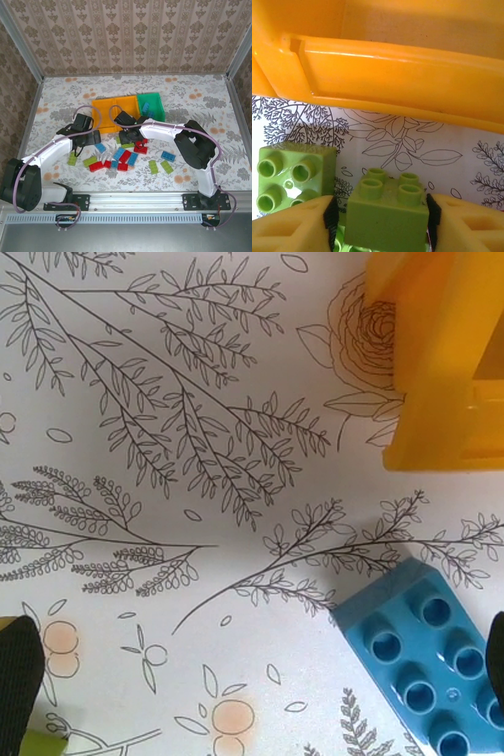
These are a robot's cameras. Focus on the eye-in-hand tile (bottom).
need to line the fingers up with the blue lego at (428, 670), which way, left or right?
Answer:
Right
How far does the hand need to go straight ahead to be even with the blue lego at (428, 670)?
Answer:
2.2 centimeters
